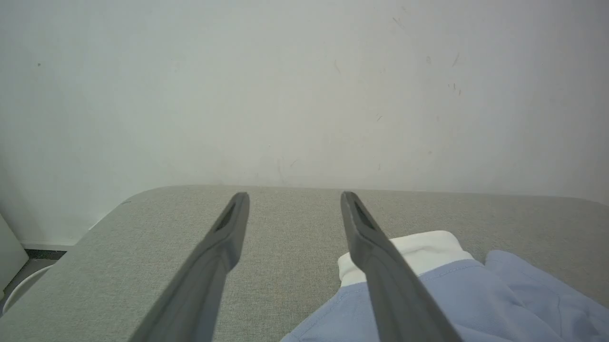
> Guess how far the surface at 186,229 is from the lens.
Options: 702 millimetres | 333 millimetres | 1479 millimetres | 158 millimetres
333 millimetres
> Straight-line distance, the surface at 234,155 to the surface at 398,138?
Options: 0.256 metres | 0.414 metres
0.414 metres
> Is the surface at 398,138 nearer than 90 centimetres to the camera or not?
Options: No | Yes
Yes
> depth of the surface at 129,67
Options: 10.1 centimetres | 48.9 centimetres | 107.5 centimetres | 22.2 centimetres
48.9 centimetres
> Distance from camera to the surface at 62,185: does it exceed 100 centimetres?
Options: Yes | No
No
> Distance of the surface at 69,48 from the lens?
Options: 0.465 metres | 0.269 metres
0.465 metres
